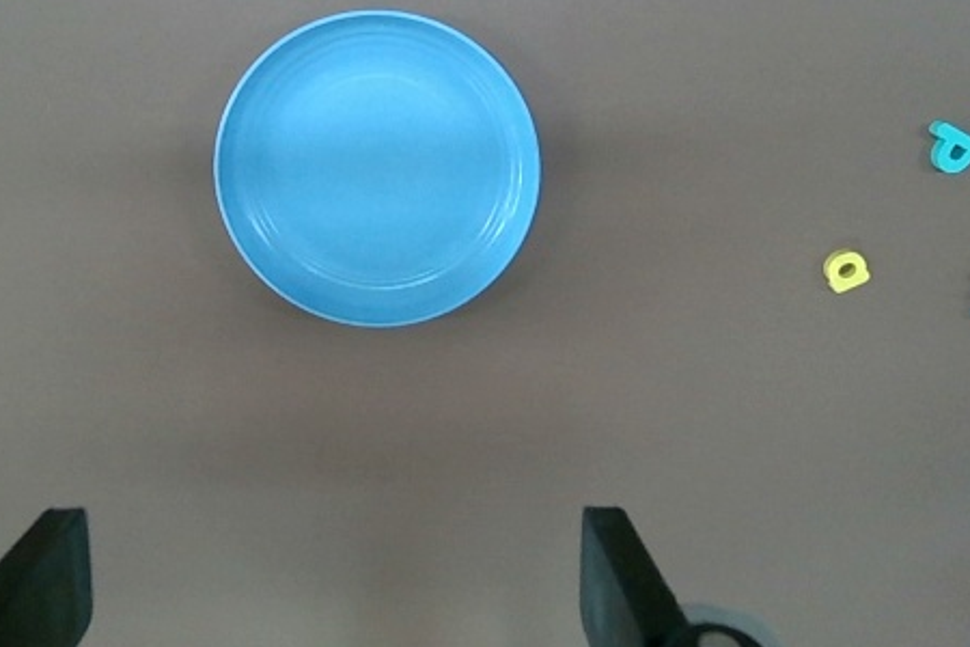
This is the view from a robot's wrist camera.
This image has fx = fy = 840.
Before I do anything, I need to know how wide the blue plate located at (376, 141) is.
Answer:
19.4 cm
